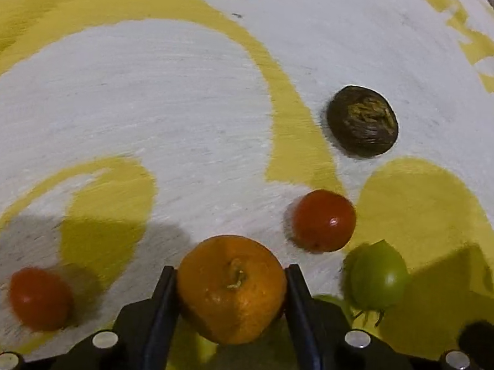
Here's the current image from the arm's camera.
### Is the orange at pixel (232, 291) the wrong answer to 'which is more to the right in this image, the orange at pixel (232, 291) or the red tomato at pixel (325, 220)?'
yes

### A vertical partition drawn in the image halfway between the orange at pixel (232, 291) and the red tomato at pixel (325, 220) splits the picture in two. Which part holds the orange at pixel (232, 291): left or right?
left

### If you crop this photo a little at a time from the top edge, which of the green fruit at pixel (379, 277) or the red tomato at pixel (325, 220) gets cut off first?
the red tomato

